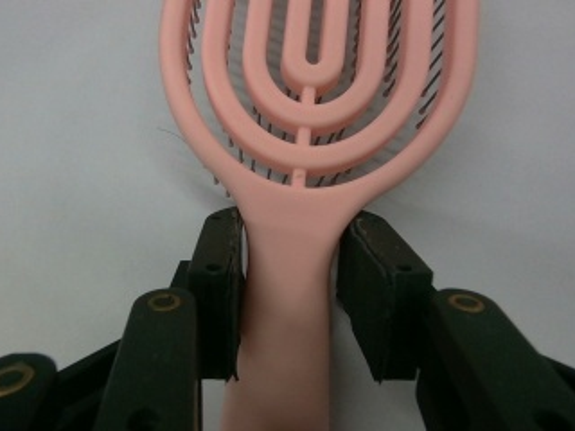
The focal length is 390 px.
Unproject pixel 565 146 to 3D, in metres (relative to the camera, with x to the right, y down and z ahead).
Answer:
(0.078, -0.020, 0.116)

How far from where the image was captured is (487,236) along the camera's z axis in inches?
4.36

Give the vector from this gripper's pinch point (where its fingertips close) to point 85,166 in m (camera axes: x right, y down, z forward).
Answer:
(-0.068, -0.023, 0.013)

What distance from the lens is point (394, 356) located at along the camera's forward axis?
7.3 cm

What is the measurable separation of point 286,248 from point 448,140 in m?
0.068

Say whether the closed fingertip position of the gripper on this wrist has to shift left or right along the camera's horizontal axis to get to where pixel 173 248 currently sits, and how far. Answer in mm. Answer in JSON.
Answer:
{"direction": "left", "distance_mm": 35}

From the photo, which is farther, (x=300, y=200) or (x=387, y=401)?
(x=387, y=401)

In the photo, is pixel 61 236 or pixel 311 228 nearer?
pixel 311 228

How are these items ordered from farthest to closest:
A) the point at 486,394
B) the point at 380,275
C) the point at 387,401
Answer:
the point at 387,401, the point at 380,275, the point at 486,394

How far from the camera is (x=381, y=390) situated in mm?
103

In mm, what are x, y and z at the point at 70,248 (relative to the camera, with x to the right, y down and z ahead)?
(-69, 11, 119)

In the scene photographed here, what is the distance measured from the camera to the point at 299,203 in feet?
0.261

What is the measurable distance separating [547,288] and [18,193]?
16.2cm

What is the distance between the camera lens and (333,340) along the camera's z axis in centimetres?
10.8

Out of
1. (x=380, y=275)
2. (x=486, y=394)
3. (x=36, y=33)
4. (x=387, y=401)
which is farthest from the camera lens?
(x=36, y=33)

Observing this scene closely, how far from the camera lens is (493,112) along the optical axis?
0.120m

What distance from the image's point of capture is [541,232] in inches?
4.33

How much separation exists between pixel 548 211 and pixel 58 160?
15.1 centimetres

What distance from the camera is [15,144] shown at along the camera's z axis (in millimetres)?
130

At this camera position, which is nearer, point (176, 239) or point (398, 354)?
point (398, 354)

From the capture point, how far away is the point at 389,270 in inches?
2.76

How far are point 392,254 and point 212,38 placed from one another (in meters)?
0.056

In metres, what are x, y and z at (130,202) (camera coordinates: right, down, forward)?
(-0.050, -0.004, 0.121)

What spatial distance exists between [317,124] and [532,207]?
0.072 m

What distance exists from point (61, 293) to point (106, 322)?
18 millimetres

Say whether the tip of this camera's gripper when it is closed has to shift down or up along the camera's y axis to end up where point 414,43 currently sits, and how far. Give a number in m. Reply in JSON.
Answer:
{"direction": "up", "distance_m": 0.041}

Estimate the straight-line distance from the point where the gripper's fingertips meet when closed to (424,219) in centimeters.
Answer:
3.9
